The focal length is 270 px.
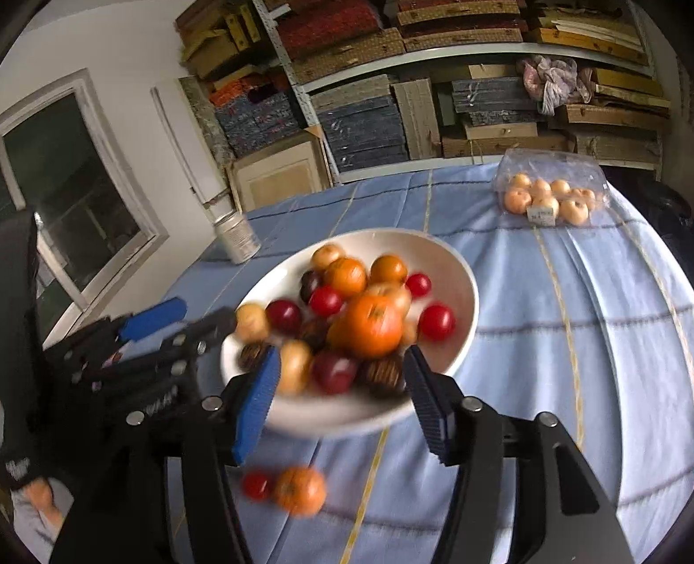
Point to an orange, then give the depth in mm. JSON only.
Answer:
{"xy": [300, 491], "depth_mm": 137}

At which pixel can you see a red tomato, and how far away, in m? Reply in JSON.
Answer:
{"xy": [256, 485], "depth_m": 0.150}

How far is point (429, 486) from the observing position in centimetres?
13.9

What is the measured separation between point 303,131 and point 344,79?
335 mm

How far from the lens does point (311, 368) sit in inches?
7.85

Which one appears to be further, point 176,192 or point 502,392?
point 176,192

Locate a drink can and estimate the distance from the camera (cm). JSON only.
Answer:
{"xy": [237, 238], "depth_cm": 44.6}

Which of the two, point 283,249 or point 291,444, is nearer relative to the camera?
point 291,444

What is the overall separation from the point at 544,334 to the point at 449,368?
10.7 centimetres

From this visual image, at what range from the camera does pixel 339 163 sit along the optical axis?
4.336 feet

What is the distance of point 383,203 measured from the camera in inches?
18.39

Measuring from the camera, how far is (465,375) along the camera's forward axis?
0.636 feet

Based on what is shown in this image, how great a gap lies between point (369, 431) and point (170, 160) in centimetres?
156.7

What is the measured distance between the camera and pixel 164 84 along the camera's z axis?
965 millimetres

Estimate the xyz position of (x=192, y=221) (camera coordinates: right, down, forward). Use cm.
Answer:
(-86.0, -33.9, 132.3)

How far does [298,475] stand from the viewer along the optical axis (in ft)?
0.480

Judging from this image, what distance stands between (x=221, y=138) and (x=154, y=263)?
872mm

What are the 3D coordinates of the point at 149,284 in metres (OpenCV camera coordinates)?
(-0.966, 0.009, 1.076)

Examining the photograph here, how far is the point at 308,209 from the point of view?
556 millimetres

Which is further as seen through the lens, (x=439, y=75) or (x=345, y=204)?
(x=439, y=75)

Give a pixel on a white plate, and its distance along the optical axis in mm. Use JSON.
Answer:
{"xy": [461, 302], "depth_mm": 219}
